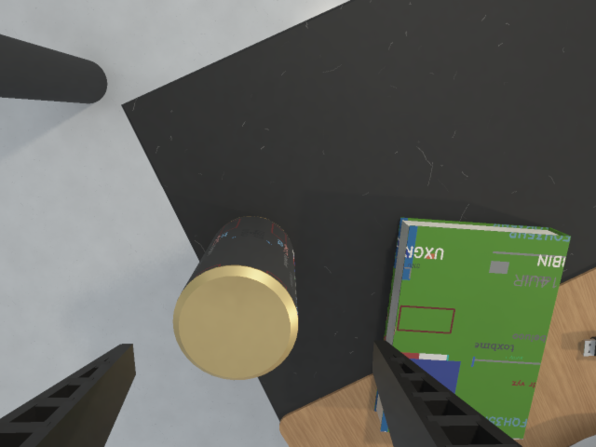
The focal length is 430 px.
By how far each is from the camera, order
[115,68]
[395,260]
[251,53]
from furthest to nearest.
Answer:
1. [115,68]
2. [395,260]
3. [251,53]

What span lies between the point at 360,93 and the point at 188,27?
71.3 cm

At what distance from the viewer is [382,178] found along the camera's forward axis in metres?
0.329

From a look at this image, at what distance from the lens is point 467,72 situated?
12.31 inches

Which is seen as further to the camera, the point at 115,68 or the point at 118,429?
the point at 118,429

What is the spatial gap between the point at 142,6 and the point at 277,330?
88.3 centimetres

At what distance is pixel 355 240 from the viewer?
1.117ft

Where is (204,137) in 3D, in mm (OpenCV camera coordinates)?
(-70, -64, 318)

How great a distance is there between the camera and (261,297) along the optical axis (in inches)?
8.61

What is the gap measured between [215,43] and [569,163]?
76.2 centimetres

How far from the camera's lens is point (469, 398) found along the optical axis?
0.345m

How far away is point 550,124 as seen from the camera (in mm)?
323

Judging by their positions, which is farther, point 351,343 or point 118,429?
point 118,429

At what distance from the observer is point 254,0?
88.4 cm

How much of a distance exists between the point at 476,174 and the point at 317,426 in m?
0.250

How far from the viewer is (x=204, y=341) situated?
8.80 inches

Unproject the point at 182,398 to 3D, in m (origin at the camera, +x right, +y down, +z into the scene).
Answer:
(-0.296, 0.449, 1.100)
